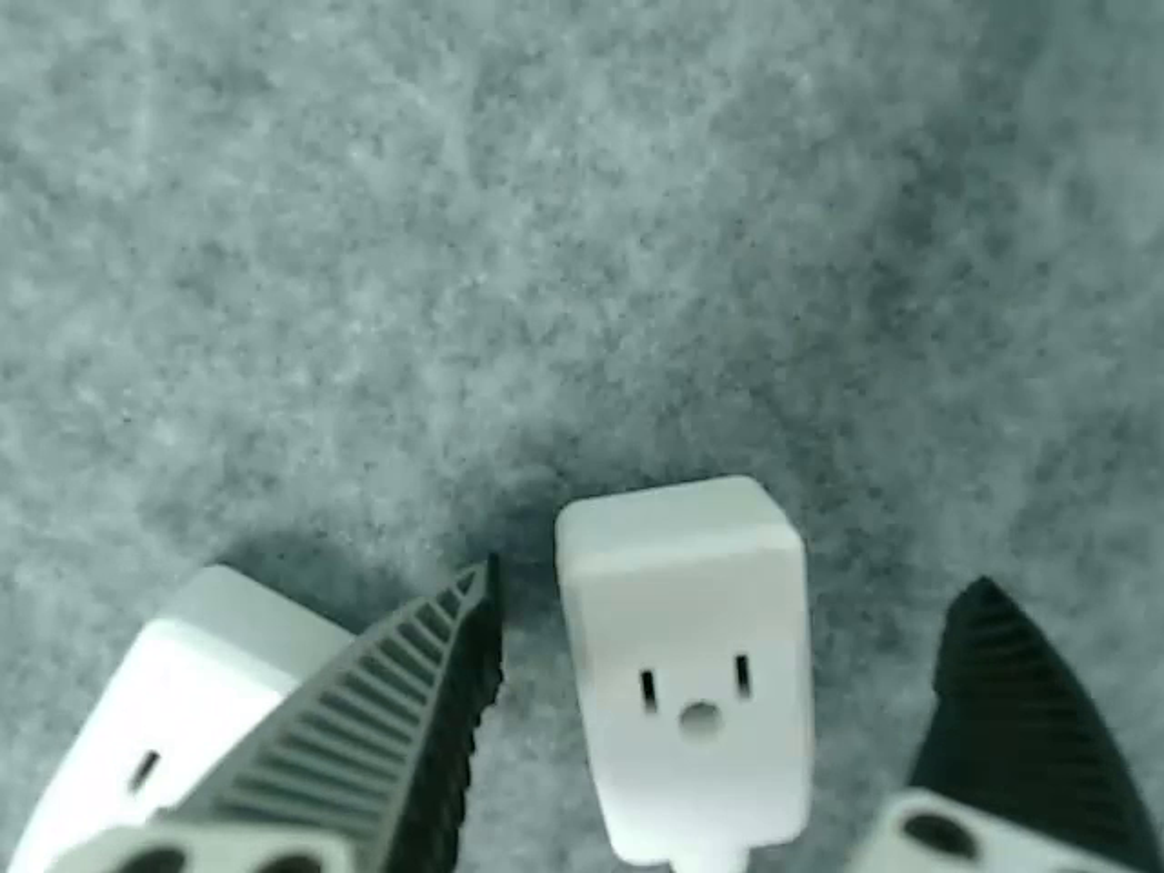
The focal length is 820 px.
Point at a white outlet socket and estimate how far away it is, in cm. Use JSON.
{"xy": [686, 672], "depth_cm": 11.5}
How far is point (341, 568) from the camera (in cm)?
13.0
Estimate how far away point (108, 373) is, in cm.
11.8
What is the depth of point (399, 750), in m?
0.087
